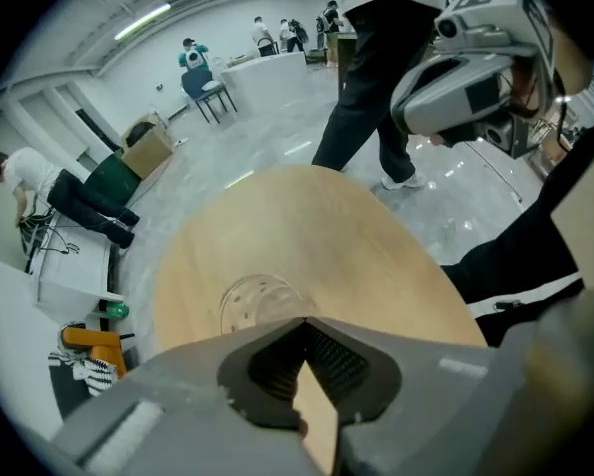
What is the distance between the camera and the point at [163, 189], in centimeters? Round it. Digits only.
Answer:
147
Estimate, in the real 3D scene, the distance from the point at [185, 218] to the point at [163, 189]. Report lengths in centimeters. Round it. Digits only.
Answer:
80
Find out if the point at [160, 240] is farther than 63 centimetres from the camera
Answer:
yep
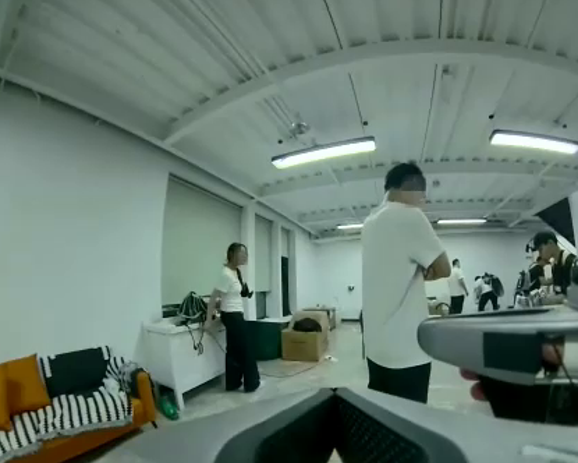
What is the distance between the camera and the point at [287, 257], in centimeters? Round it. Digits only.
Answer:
585
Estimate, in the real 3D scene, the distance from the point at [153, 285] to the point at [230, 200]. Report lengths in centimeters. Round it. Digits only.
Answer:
208
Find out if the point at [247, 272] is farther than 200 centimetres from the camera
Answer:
yep
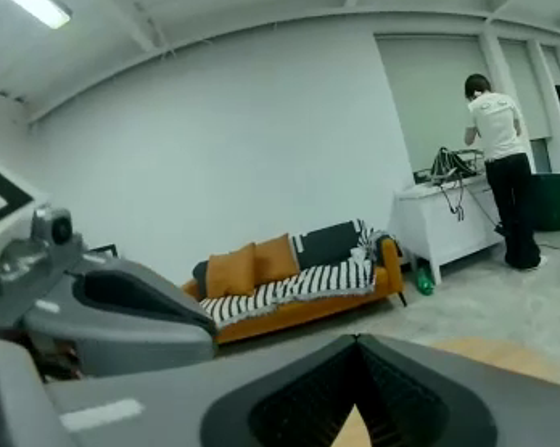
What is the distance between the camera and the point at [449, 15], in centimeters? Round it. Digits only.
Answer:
212
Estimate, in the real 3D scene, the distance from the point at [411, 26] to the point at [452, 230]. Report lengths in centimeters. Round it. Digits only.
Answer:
263
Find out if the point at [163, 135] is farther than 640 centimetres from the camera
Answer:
nope
